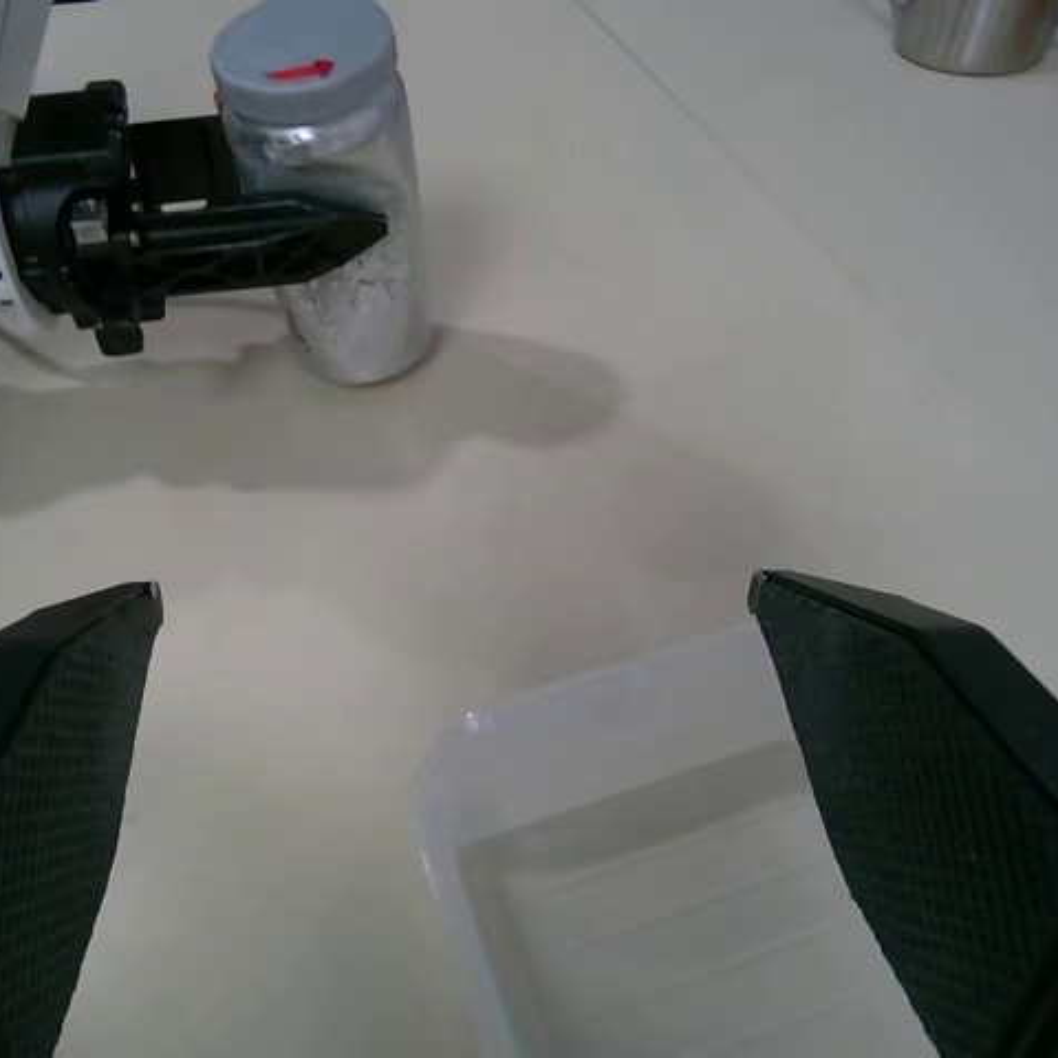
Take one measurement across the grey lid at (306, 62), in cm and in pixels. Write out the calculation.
True size: about 5.1 cm
Edges: (212, 62), (395, 62)
Size in pixels = 395 - 212 = 183 px
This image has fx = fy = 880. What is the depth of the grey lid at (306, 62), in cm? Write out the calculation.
Distance = focal length * true size / size in pixels = 880 * 5.1 / 183 = 24.5 cm
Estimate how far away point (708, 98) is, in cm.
48.7
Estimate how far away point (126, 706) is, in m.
0.091
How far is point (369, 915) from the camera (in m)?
0.202
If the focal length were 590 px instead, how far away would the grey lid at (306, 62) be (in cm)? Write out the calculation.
Distance = focal length * true size / size in pixels = 590 * 5.1 / 183 = 16.4 cm
